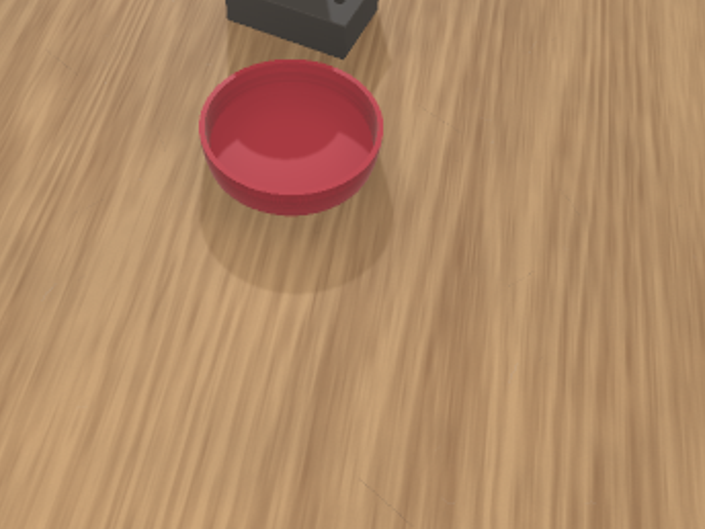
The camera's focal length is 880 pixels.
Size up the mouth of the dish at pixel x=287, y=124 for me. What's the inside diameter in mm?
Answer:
~71 millimeters
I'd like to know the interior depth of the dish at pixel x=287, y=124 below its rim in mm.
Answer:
~12 millimeters
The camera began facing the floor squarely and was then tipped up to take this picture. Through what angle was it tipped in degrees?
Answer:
~34°
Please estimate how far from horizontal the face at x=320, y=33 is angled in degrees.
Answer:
~90°
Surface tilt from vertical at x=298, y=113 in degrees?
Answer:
~90°
